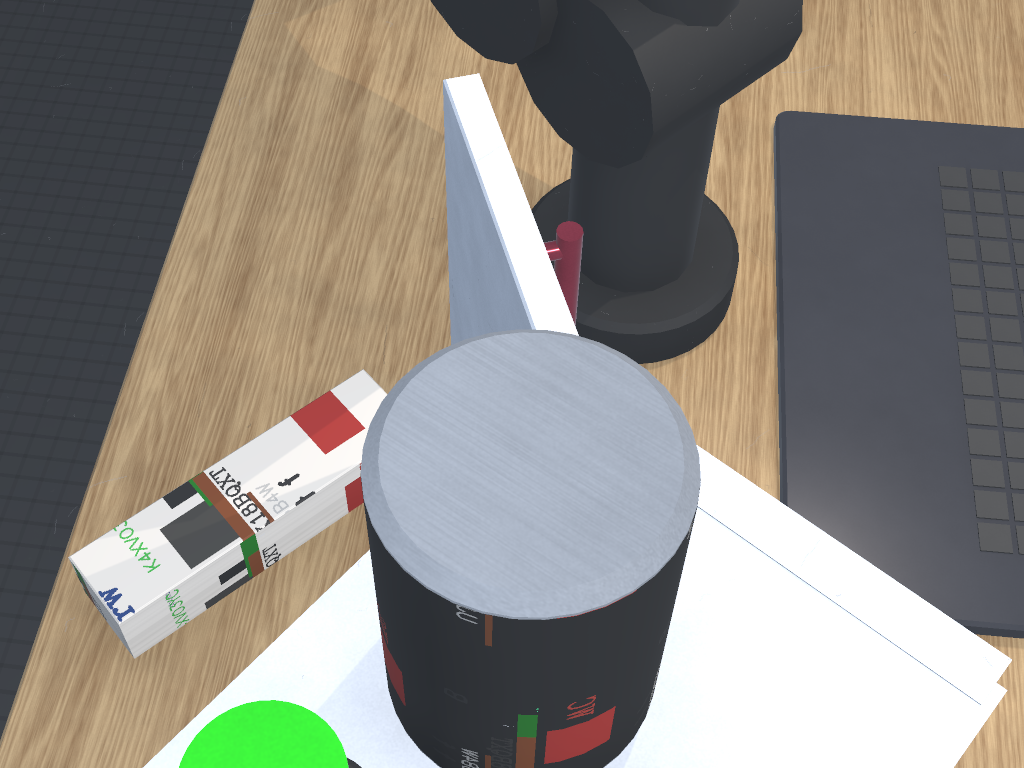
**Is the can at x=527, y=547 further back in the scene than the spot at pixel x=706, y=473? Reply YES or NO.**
NO

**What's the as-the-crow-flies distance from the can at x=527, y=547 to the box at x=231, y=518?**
417 millimeters

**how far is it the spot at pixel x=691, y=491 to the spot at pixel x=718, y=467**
133 millimeters

